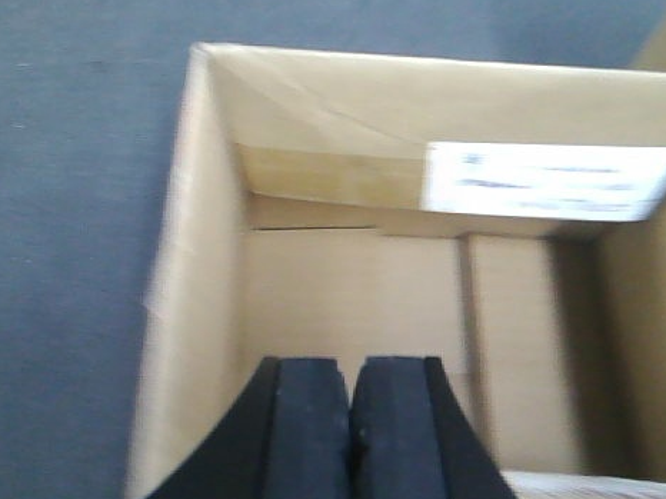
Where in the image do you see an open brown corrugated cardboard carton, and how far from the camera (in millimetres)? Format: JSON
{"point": [368, 278], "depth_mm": 364}
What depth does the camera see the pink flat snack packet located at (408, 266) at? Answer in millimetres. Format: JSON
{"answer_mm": null}
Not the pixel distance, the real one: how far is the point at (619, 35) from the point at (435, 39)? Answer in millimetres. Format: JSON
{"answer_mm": 127}
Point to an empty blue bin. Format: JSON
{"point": null}
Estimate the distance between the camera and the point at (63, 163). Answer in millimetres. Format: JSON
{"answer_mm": 410}
